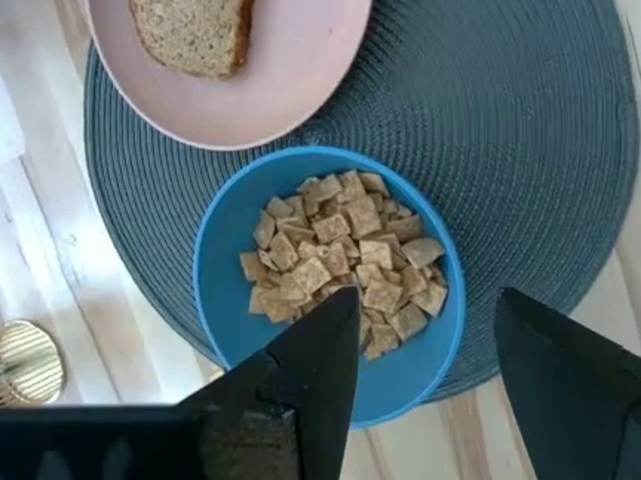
Moving the pink plate seen at column 224, row 94 the greatest distance sideways to touch a side border, which border, right or left, would it touch?
=> right
For a person standing where the camera is and facing the same way, which hand, left or right, is farther from the pink plate seen at column 224, row 94?
=> right
